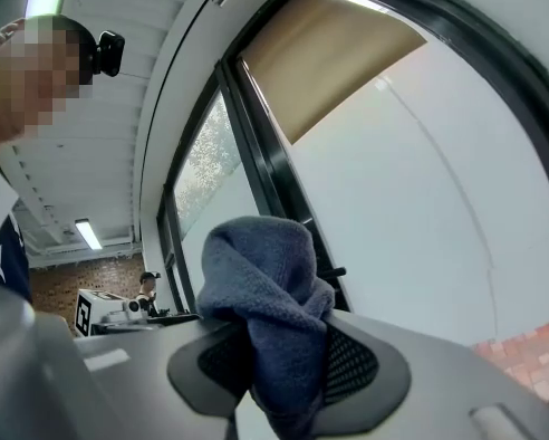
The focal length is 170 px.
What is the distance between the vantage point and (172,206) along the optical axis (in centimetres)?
184.4

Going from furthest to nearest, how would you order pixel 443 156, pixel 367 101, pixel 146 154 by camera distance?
pixel 146 154 > pixel 367 101 > pixel 443 156

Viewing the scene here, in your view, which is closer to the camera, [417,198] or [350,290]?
[417,198]

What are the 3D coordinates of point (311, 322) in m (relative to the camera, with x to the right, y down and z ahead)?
(0.017, 0.048, 0.070)

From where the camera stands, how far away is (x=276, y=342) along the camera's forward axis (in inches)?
2.70

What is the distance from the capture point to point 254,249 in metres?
0.083

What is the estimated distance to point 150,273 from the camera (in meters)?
1.944

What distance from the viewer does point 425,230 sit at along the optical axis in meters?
0.327

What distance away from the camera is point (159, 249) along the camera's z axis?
2.316 meters

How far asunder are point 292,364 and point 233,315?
0.039 meters

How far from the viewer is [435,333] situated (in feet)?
0.945

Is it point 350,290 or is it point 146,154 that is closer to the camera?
point 350,290

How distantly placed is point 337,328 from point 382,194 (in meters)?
0.442

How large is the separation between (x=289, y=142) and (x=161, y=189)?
2.115 meters

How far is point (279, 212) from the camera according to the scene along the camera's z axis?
1.977 feet

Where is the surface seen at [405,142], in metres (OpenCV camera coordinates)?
(0.332, -0.207, 0.341)

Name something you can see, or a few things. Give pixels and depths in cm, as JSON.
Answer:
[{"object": "bunched dark blue cloth", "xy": [268, 293], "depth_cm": 7.2}]

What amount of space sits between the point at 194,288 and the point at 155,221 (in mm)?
1453
